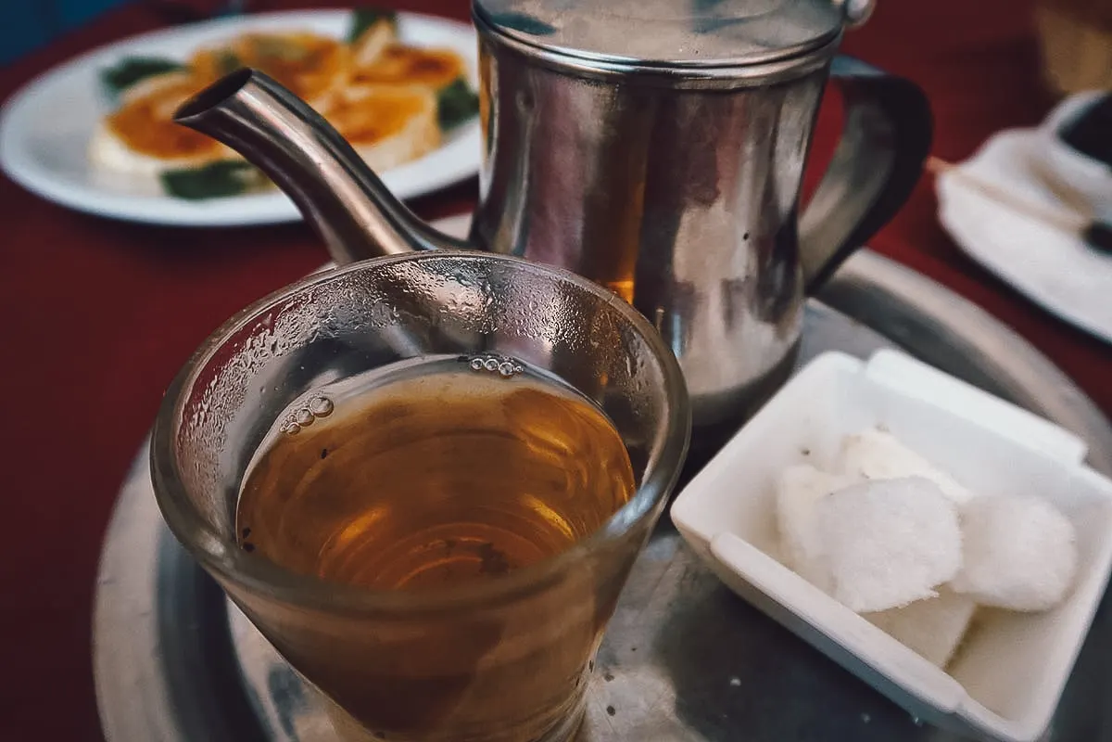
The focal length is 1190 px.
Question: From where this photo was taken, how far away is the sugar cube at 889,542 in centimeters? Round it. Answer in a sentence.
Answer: From the lens, the sugar cube at 889,542 is about 20 cm away.

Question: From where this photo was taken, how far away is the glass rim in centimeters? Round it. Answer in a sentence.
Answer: From the lens, the glass rim is about 15 cm away.

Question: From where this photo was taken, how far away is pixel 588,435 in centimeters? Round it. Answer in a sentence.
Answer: From the lens, pixel 588,435 is about 20 cm away.

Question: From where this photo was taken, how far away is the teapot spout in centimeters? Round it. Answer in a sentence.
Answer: From the lens, the teapot spout is about 21 cm away.

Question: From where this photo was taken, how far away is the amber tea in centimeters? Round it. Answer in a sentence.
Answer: From the lens, the amber tea is about 20 cm away.

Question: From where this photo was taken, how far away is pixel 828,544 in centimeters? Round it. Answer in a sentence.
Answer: From the lens, pixel 828,544 is about 20 cm away.

